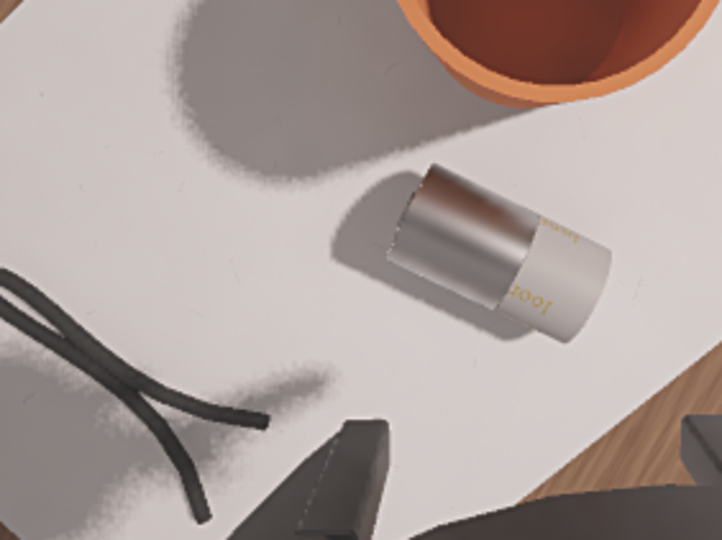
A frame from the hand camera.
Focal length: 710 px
point-to-point distance the surface at x=380, y=119–the battery at x=500, y=254 = 2.5 in
depth at the battery at x=500, y=254 = 7.8 in
depth at the surface at x=610, y=152 = 8.6 in
direct distance the surface at x=610, y=152–the surface at x=518, y=474 = 4.6 in
camera range to the surface at x=380, y=119 = 9.0 in
